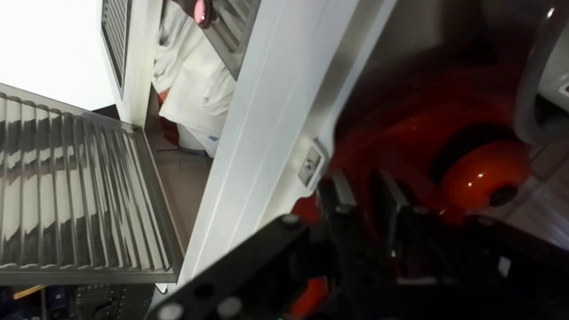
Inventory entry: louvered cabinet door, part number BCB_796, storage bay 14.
Question: In three-dimensional space, how far apart are point 196,128 and the spot at 473,164? Round it.
Answer: roughly 31 cm

Question: Work out how far point 507,150 is from the camera's viewpoint. Round it.
Answer: roughly 20 cm

Question: Which one is more distant from the lens: the spot at 473,164 or point 292,188?
Answer: the spot at 473,164

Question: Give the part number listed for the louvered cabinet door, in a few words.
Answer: BCB_796

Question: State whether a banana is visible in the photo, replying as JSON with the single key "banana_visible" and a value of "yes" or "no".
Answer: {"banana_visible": "no"}

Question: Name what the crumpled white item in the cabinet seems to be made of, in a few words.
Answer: Fabric

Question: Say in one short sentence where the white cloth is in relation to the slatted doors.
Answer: The white cloth is inside the cabinet, behind the open slatted doors.

Question: Which of point 490,154 and point 280,315 is at the front, depth-wise?
Answer: point 280,315

